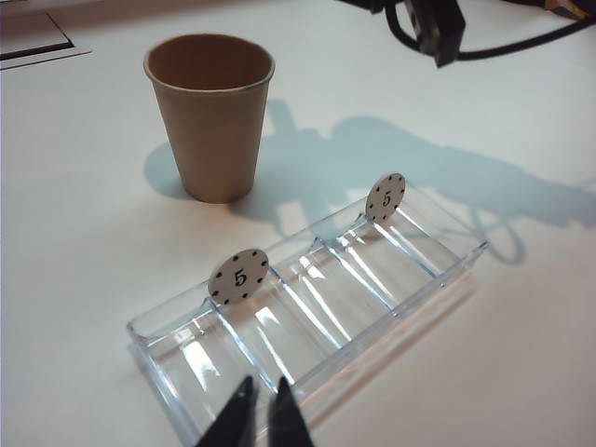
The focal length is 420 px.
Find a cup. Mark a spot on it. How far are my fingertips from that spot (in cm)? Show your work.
Where the fingertips would meet: at (264, 393), depth ≈ 9.5 cm
Cup: at (209, 78), depth ≈ 28.1 cm
Forward = object depth − fingertip depth = 28.1 − 9.5 = 18.6 cm
Right of the fingertips ≈ -5.5 cm
Down from the fingertips ≈ -13.5 cm
Straight-line distance = √(forward² + right² + down²) = √(18.6² + (-5.5)² + (-13.5)²) = 23.6 cm
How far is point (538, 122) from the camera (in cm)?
42.8
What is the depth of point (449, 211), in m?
0.321
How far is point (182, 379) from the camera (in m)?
0.211
